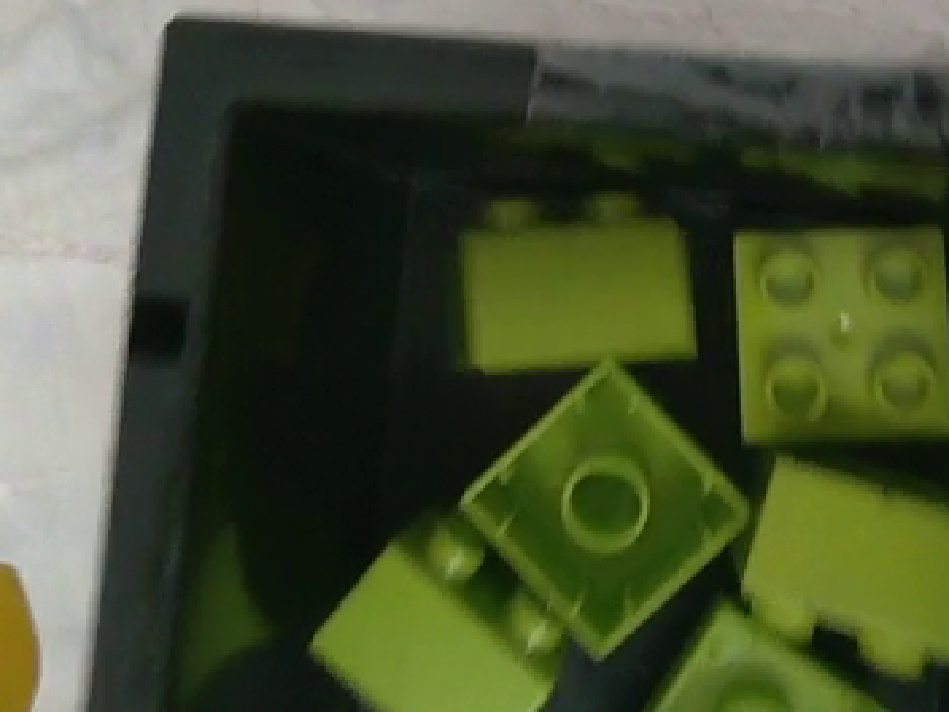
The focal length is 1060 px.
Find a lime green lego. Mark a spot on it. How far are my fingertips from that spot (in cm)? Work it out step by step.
Where the fingertips would meet: pixel (543, 617), depth ≈ 9.3 cm
Lime green lego: pixel (607, 508), depth ≈ 16.2 cm
Forward = object depth − fingertip depth = 16.2 − 9.3 = 6.9 cm
Right of the fingertips ≈ 1.0 cm
Down from the fingertips ≈ 0.9 cm
Total distance = √(forward² + right² + down²) = √(6.9² + 1.0² + 0.9²) = 7.0 cm
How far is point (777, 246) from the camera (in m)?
0.162
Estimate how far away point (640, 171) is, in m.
0.144
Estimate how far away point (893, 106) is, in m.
0.106
